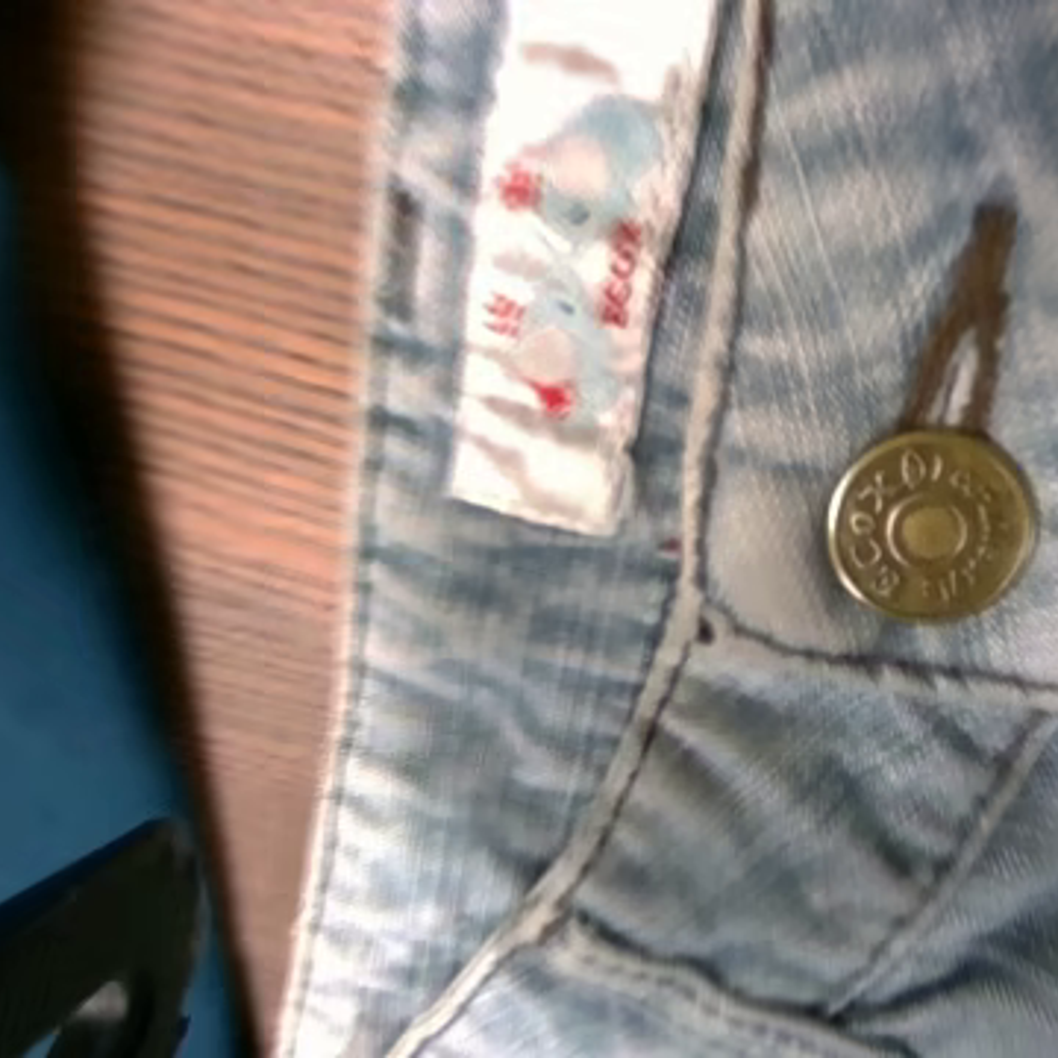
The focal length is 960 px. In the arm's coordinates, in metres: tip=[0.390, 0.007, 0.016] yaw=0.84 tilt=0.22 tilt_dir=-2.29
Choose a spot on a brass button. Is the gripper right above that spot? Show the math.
Brass button: pixel (930, 527)
Where the gripper would land: (682, 716)
Error right in the image: about 0.025 m
Error up in the image: about 0.029 m
Image right, in the arm's axes = (cos(yaw), sin(yaw)) = (cos(0.84), sin(0.84)) = (0.667, 0.745)
Image up, in the arm's axes = (-sin(yaw), cos(yaw)) = (-0.745, 0.667)
Move = error right * image right + error up * image up = 0.025 * (0.667, 0.745) + 0.029 * (-0.745, 0.667) = (-0.005, 0.038) m
Target = tip + move = (0.390, 0.007) + (-0.005, 0.038) = (0.385, 0.045) m
Distance to move = sqrt((-0.005)^2 + 0.038^2) = 0.038 m
Lined up (within 0.02 m)? 0.038 >= 0.02, so no
